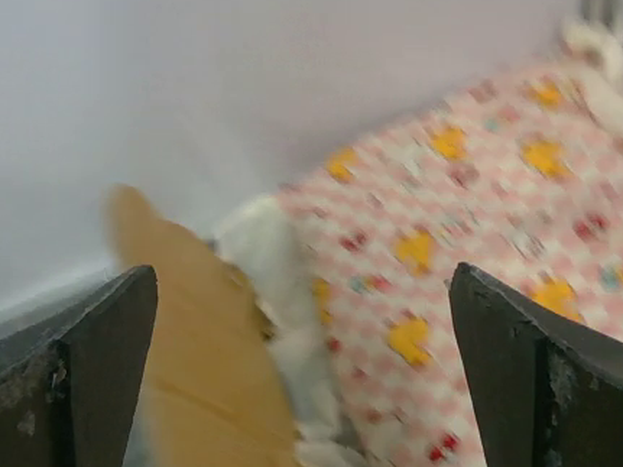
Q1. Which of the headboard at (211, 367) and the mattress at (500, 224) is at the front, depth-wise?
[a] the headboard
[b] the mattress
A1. [a]

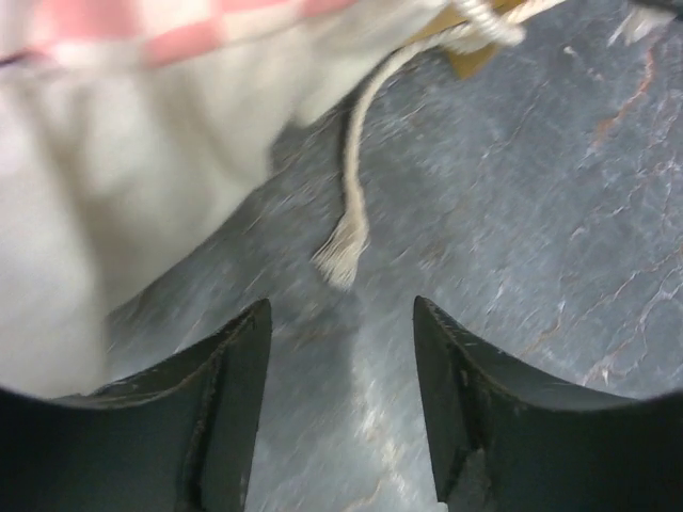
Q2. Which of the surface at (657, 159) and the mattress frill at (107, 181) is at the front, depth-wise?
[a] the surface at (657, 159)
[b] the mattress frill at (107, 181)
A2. [b]

